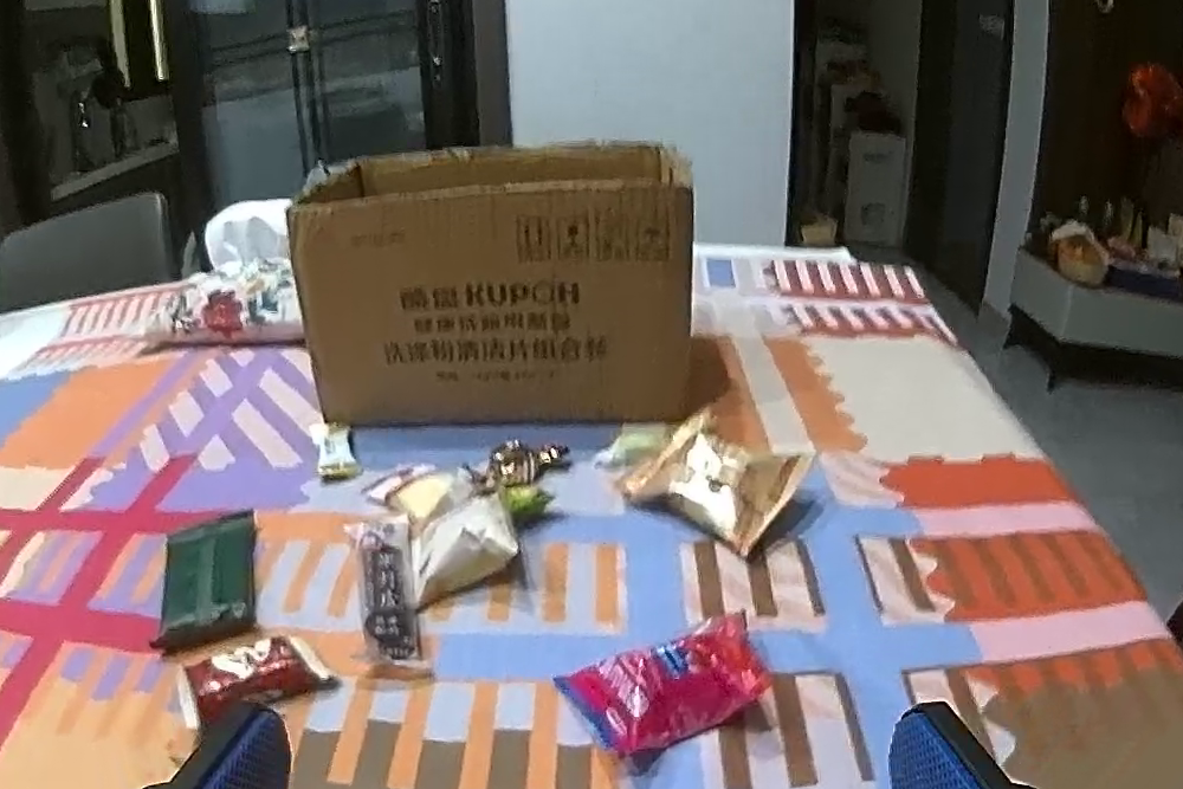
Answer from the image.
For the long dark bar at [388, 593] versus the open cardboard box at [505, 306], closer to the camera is the long dark bar.
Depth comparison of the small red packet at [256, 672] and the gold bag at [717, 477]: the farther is the gold bag.
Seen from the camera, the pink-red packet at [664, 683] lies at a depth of 25.2 cm.
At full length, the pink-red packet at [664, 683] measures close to 6.6 cm.
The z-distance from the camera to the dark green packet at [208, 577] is 32.4 cm.
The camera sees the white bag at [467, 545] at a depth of 31.5 cm.
